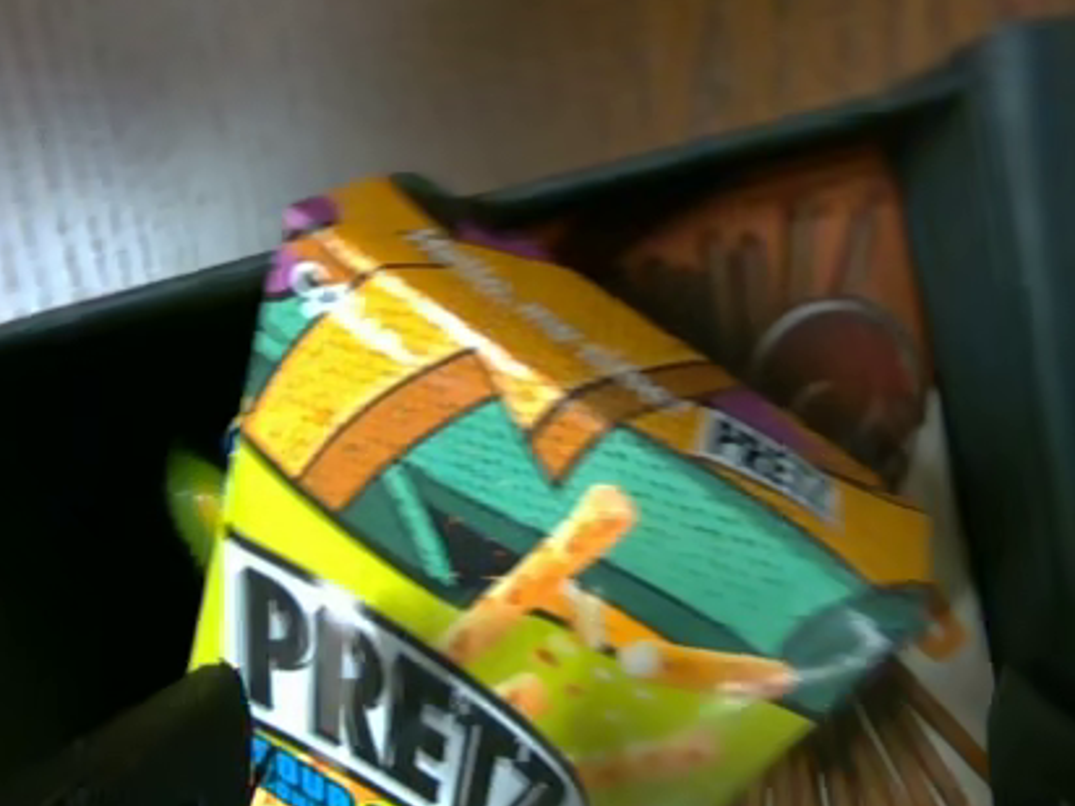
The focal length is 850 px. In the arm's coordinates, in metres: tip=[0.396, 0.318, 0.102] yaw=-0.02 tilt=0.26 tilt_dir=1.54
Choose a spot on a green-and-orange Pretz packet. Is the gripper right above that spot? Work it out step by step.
Green-and-orange Pretz packet: pixel (567, 577)
Where the gripper would land: (606, 702)
Error right in the image ≈ -0.004 m
Error up in the image ≈ 0.016 m
Image right, in the arm's axes = (cos(yaw), sin(yaw)) = (cos(-0.02), sin(-0.02)) = (1.000, -0.020)
Image up, in the arm's axes = (-sin(yaw), cos(yaw)) = (0.020, 1.000)
Move = error right × image right + error up × image up = -0.004 × (1.000, -0.020) + 0.016 × (0.020, 1.000) = (-0.004, 0.016) m
New position = tip + move = (0.396, 0.318) + (-0.004, 0.016) = (0.392, 0.334) m
Distance to move = √((-0.004)² + 0.016²) = 0.016 m
Lined up (within 0.02 m)? 0.016 < 0.02, so yes
